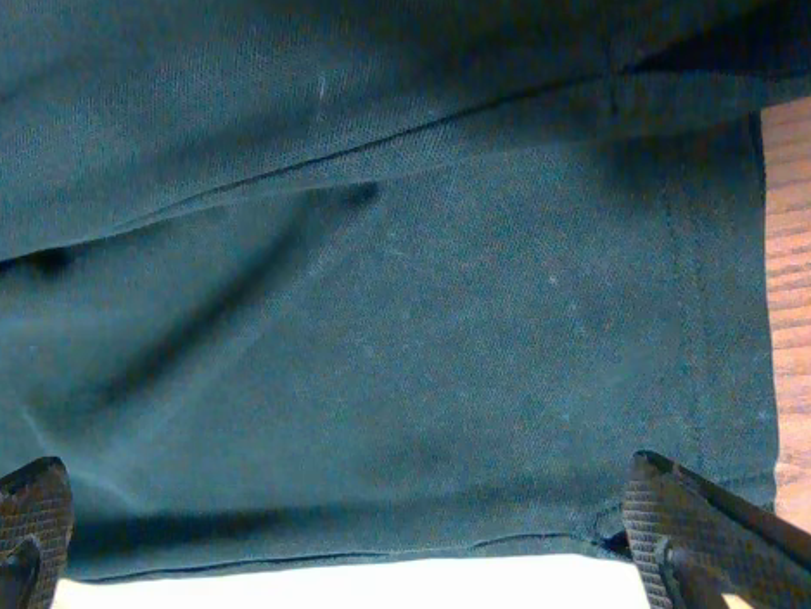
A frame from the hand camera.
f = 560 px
What's the z-distance of the fabric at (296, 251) from the camera? 16.0 centimeters
The gripper must shift which way to line up with the fabric, left or right? left
